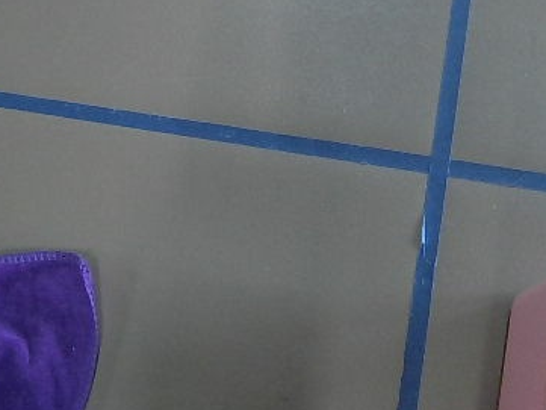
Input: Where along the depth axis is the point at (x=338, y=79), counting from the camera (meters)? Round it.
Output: The camera is 0.40 meters from the point at (x=338, y=79).
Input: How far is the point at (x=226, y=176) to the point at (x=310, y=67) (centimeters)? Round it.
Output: My estimate is 8 centimeters.
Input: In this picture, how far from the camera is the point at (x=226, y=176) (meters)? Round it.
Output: Around 0.40 meters.
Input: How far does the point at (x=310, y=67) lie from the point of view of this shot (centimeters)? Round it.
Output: Depth: 41 centimeters.
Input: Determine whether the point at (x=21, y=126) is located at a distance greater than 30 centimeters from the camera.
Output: yes
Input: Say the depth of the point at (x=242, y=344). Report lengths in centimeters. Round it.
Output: Depth: 38 centimeters.
